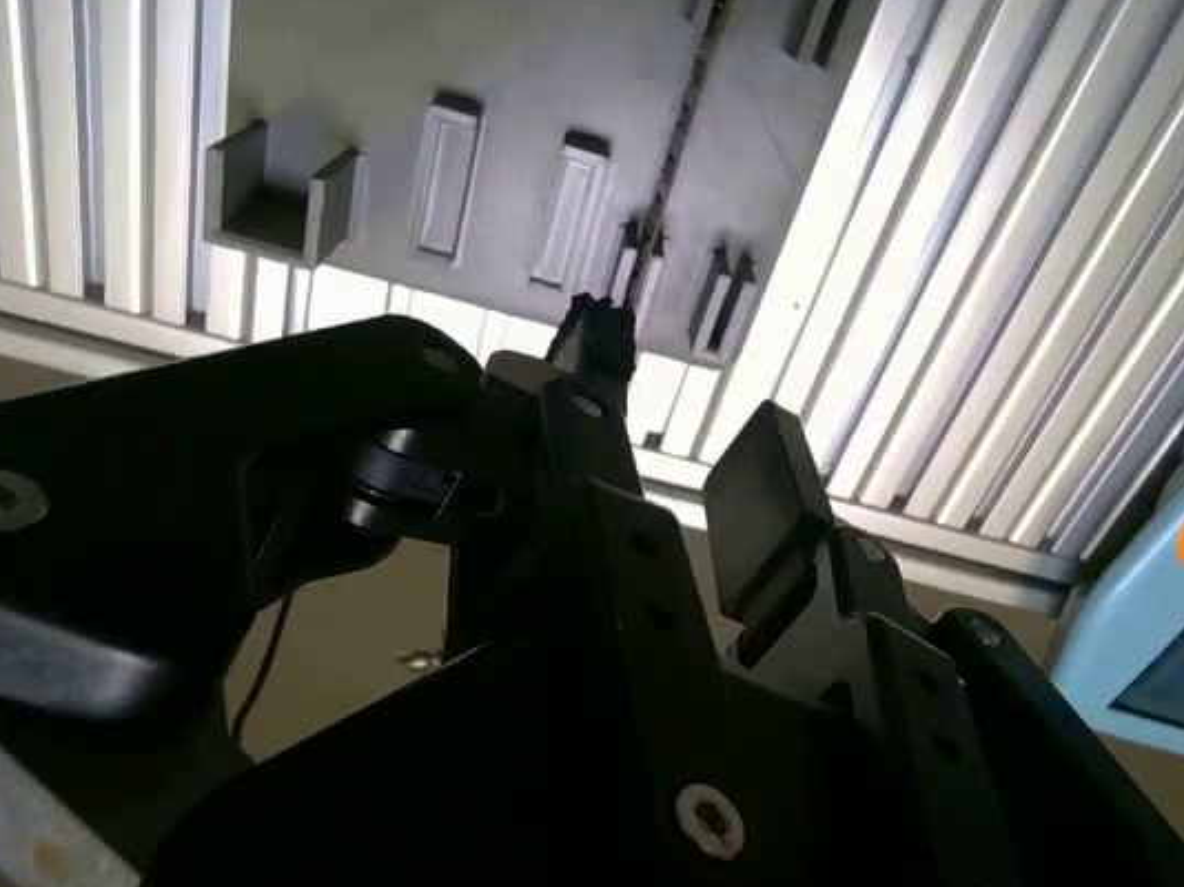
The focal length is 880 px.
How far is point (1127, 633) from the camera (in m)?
0.393
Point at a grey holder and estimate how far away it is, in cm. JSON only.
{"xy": [267, 218], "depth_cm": 31.2}
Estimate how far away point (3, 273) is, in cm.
34.6
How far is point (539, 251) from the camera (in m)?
0.327
